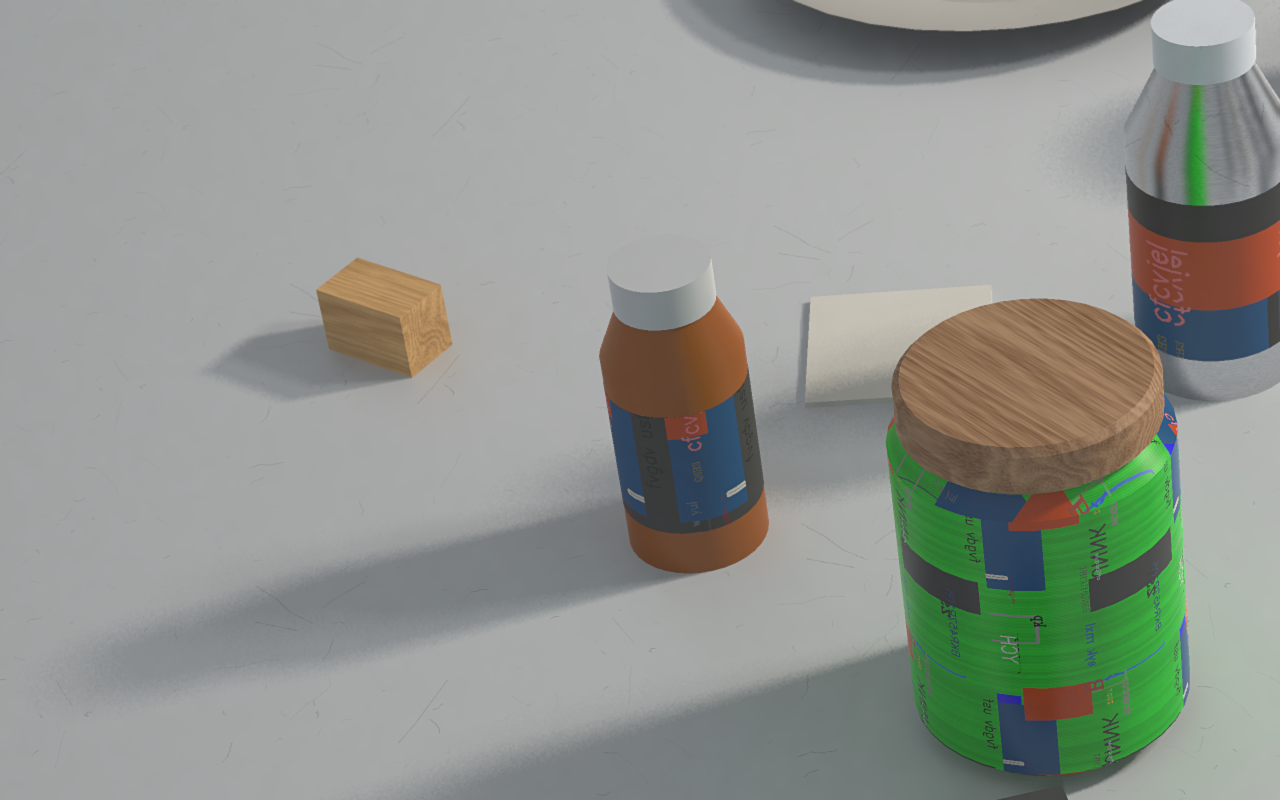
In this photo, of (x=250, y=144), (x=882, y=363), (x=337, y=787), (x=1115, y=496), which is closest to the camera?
(x=1115, y=496)

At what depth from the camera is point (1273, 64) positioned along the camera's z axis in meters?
1.231

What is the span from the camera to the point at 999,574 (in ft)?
2.968

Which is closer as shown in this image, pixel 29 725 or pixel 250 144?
pixel 29 725

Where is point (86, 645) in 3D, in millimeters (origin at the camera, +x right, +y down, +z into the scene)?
(-165, 73, 1051)

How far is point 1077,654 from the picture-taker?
3.011 feet

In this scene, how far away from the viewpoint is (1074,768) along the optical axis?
940mm

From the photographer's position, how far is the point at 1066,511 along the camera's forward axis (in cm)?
89.2

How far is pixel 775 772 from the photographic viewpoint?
3.168 feet

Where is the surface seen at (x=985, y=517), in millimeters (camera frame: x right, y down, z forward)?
(88, 30, 895)

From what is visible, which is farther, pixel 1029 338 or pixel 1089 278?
pixel 1089 278

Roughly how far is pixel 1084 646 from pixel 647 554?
0.566ft

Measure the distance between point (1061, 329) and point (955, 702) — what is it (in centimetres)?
10.4

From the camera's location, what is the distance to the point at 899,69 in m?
1.262

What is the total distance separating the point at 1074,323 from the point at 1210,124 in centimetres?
12.8

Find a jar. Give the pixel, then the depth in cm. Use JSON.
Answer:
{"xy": [1040, 536], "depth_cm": 89.5}

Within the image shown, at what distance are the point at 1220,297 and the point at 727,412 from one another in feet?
0.517

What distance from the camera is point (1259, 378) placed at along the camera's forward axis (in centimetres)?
107.4
